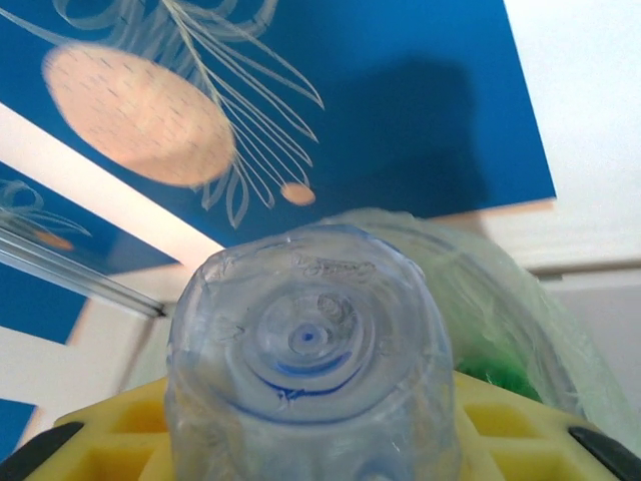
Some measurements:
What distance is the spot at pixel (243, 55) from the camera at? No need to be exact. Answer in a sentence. The spot at pixel (243, 55) has a depth from the camera of 27 centimeters.
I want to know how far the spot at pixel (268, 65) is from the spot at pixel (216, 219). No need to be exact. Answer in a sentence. The distance from the spot at pixel (268, 65) to the spot at pixel (216, 219) is 26 centimeters.
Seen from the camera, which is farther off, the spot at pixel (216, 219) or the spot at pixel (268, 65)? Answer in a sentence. Seen from the camera, of the spot at pixel (216, 219) and the spot at pixel (268, 65) the further one is the spot at pixel (216, 219).
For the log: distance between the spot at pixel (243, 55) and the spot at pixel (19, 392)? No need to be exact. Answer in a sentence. Measured in 3D, the distance from the spot at pixel (243, 55) to the spot at pixel (19, 392) is 73 centimeters.
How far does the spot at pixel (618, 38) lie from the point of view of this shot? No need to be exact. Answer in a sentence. Along the camera's viewing axis, the spot at pixel (618, 38) is 22 centimeters out.
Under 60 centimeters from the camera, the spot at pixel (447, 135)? yes
